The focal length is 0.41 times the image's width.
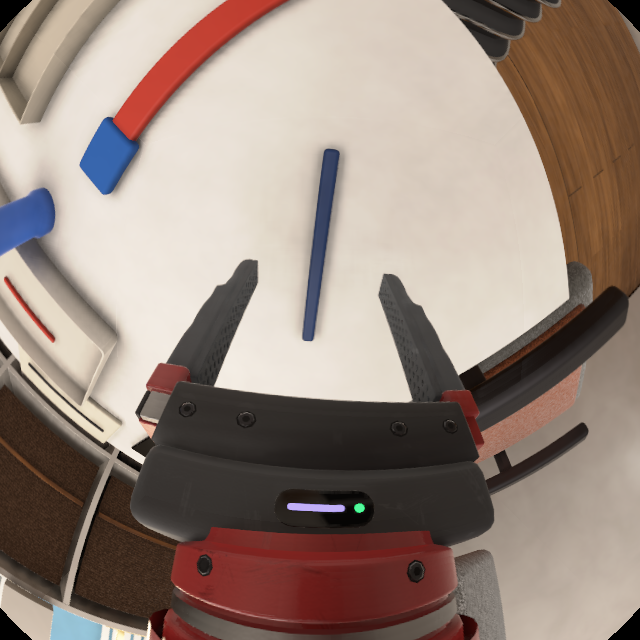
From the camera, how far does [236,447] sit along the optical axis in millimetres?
50

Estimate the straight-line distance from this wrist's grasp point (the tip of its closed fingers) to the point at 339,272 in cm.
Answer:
4.1

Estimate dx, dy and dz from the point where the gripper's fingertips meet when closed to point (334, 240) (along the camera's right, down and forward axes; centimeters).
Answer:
(1.1, -3.2, 2.2)

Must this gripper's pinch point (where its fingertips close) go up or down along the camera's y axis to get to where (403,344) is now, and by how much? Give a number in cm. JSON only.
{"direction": "down", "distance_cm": 3.9}

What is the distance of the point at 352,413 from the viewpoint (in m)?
0.061

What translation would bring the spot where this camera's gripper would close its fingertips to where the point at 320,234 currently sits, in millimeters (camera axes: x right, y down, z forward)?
(0, -33, 12)

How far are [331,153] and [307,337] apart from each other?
0.151m

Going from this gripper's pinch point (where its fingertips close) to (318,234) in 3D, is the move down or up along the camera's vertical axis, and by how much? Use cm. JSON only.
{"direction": "up", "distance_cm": 3.3}

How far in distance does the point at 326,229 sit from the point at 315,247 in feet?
0.052

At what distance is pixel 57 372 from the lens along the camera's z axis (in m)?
0.273

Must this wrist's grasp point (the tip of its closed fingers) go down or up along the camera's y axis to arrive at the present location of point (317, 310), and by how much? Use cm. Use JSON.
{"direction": "down", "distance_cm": 2.0}

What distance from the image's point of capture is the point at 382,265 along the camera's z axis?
0.652 feet

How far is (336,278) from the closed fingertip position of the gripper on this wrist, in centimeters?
4.2

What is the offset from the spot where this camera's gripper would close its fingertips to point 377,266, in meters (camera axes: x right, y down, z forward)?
(0.046, -0.015, 0.033)

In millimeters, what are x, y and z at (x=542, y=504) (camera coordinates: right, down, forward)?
(1208, 1002, 771)

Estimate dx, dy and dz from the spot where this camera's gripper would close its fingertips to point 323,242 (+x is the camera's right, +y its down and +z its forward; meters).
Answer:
(0.003, -0.028, 0.015)

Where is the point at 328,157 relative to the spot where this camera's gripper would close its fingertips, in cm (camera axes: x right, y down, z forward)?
(0.6, -7.9, -1.9)

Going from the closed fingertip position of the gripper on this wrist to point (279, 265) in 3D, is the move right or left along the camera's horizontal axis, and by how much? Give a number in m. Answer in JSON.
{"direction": "left", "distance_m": 0.032}

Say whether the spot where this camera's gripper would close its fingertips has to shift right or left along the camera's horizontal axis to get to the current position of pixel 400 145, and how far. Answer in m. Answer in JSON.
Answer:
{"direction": "right", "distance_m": 0.056}
